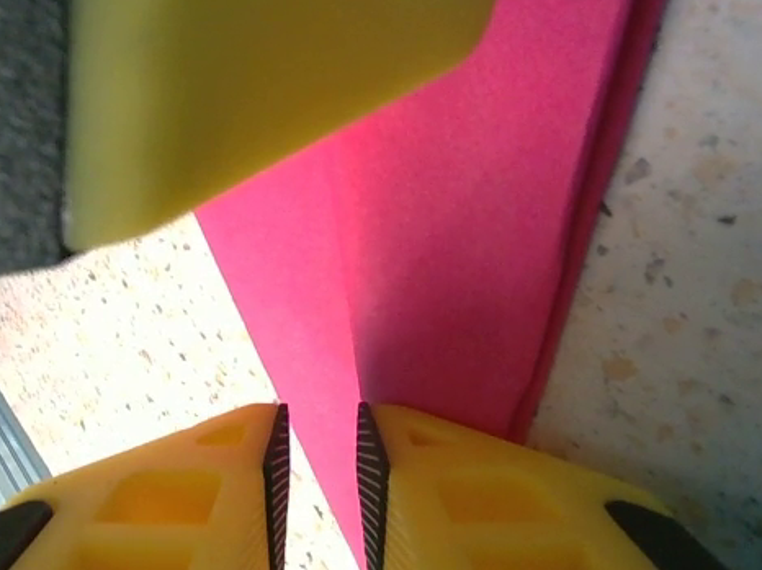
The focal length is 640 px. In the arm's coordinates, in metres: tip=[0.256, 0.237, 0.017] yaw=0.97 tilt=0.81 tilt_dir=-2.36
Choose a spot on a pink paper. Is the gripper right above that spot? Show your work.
Pink paper: at (404, 257)
Where the gripper would land: (373, 402)
Offset right in the image ≈ 0.007 m
Offset up in the image ≈ 0.028 m
Image right, in the arm's axes = (cos(yaw), sin(yaw)) = (cos(0.97), sin(0.97)) = (0.565, 0.825)
Image up, in the arm's axes = (-sin(yaw), cos(yaw)) = (-0.825, 0.565)
Move = offset right × image right + offset up × image up = 0.007 × (0.565, 0.825) + 0.028 × (-0.825, 0.565) = (-0.019, 0.022) m
Goal = tip + move = (0.256, 0.237) + (-0.019, 0.022) = (0.237, 0.259) m
Length of the move = √((-0.019)² + 0.022²) = 0.029 m
Lined up (within 0.02 m)? 0.029 ≥ 0.02, so no
